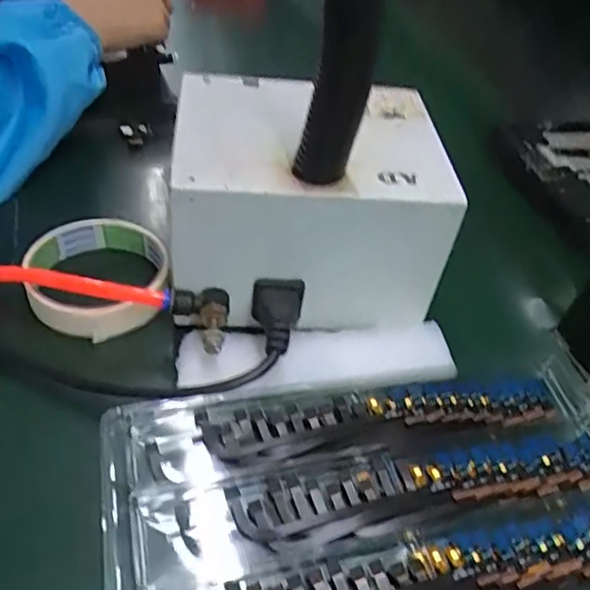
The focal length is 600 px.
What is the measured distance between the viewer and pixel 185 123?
0.32 meters

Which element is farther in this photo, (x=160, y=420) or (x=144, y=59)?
(x=144, y=59)

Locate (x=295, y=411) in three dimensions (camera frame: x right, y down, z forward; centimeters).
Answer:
(0.0, 6.0, 31.1)

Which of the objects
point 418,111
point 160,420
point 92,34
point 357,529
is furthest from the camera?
point 92,34

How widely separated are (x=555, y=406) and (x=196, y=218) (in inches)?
8.80

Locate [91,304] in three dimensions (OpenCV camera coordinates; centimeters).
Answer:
(-11.5, 0.5, 33.7)

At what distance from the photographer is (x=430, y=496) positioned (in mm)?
287

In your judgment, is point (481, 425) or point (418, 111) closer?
point (481, 425)

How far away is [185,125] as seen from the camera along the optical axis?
323 mm

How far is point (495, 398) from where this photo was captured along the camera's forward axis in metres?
0.33

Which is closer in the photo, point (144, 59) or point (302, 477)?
point (302, 477)

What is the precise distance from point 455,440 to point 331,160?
15.6 centimetres

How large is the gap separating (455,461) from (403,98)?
208 millimetres

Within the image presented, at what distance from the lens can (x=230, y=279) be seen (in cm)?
33.1

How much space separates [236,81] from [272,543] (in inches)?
9.77

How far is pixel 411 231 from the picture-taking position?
31.5 centimetres

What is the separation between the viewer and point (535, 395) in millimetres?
341

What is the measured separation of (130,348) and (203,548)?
0.12 meters

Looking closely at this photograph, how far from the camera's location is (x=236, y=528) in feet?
0.89

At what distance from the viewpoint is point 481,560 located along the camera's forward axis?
270 mm

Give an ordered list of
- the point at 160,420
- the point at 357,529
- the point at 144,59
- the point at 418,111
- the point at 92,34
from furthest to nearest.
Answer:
1. the point at 144,59
2. the point at 92,34
3. the point at 418,111
4. the point at 160,420
5. the point at 357,529

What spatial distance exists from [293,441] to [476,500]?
9.3cm

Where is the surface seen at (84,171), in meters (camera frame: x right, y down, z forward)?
(-0.167, -0.098, 0.474)
